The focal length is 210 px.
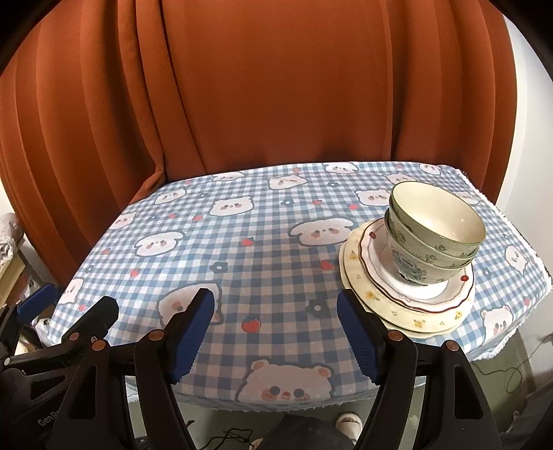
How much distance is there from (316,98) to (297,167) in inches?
8.59

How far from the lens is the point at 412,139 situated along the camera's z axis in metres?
0.553

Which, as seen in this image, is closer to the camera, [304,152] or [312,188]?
[312,188]

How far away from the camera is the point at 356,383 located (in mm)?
176

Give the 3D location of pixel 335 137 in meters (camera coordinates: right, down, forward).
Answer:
(0.183, -0.301, 0.574)

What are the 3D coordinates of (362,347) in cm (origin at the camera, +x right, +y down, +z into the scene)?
(3.8, 4.7, 7.8)

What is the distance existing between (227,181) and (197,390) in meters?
0.527

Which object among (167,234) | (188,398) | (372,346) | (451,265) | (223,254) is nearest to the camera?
(372,346)

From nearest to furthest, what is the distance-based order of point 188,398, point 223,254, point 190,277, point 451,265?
point 451,265 < point 188,398 < point 190,277 < point 223,254

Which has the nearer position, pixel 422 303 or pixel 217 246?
pixel 422 303

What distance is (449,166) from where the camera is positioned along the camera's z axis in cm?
56.0

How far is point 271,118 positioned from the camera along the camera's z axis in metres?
0.537

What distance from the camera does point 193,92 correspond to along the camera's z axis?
460 mm

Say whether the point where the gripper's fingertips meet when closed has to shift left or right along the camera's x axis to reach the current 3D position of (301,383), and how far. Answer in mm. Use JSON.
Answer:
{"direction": "right", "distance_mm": 27}

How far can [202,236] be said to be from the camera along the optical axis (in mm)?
398

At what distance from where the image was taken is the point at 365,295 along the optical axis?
216mm

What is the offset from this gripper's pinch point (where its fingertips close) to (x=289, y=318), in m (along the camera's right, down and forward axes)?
(0.018, 0.064, 0.122)

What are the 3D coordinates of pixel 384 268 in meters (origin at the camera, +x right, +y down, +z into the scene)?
(0.148, 0.041, 0.259)

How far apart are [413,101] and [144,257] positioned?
845 millimetres

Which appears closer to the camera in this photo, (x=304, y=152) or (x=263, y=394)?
(x=263, y=394)

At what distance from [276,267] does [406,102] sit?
0.647m

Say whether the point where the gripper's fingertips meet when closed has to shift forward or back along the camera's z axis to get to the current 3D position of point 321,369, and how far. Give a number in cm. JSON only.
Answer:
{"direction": "forward", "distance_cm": 6.5}

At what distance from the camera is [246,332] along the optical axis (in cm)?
23.9

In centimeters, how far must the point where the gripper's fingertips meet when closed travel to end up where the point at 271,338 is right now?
13.1

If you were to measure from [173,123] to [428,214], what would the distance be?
25.11 inches

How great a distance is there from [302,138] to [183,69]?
41.0cm

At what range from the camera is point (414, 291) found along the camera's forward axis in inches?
8.74
